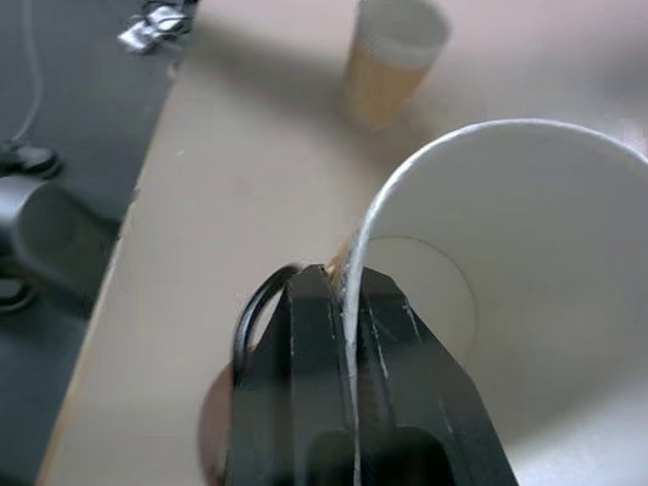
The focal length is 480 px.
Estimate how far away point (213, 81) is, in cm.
38.9
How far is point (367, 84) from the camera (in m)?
0.362
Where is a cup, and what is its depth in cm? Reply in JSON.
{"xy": [402, 31], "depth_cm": 33.2}
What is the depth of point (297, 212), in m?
0.338
